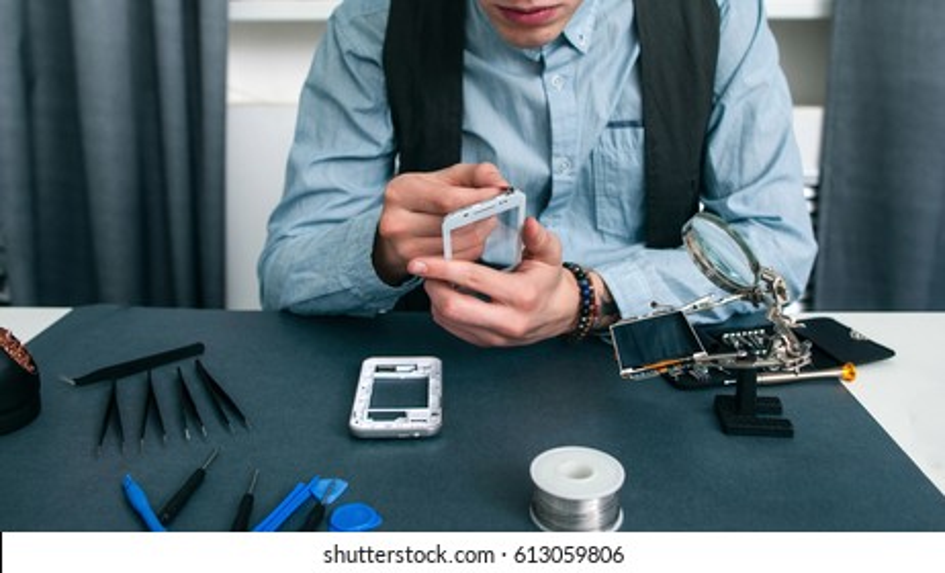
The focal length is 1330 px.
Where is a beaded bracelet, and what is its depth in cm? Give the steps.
Position in the image: (583, 303)
Edges: (577, 265), (583, 338)
Apparent size = √((583 − 577)² + (338 − 265)²) = 73 px
Real size ≈ 6.1 cm
Depth = focal length × real size ÷ apparent size = 1330 × 6.1 ÷ 73 = 111.1 cm
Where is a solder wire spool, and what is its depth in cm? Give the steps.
Position in the image: (577, 492)
Edges: (532, 479), (618, 502)
Apparent size = √((618 − 532)² + (502 − 479)²) = 89 px
Real size ≈ 5.6 cm
Depth = focal length × real size ÷ apparent size = 1330 × 5.6 ÷ 89 = 83.7 cm
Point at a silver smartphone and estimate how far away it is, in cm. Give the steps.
Position in the image: (397, 398)
Edges: (348, 422), (442, 377)
Apparent size = √((442 − 348)² + (422 − 377)²) = 104 px
Real size ≈ 7.8 cm
Depth = focal length × real size ÷ apparent size = 1330 × 7.8 ÷ 104 = 99.8 cm
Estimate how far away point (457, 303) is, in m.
0.994
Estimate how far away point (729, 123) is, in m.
1.279
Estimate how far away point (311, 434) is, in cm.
94.8
